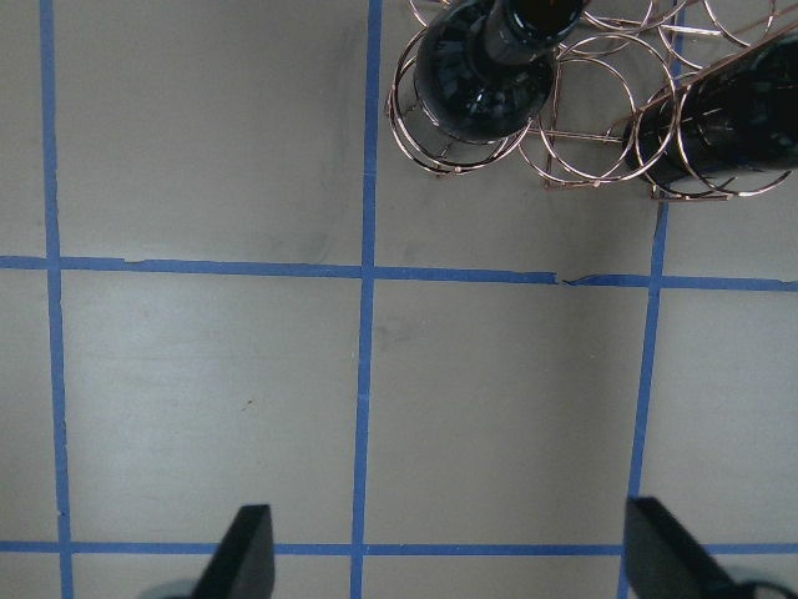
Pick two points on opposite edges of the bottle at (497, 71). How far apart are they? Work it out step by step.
Physical size ~ 6.9 cm
Opposite edges: (415, 71), (554, 71)
Apparent size = 554 - 415 = 139 px
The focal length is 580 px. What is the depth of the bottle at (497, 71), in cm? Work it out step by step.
Distance from the camera = focal length * physical size / apparent size = 580 * 6.9 / 139 = 28.8 cm
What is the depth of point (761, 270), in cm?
48.2
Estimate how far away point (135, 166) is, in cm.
44.3
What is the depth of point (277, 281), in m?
0.461
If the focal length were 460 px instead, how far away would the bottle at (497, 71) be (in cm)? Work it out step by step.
Distance from the camera = focal length * physical size / apparent size = 460 * 6.9 / 139 = 22.8 cm
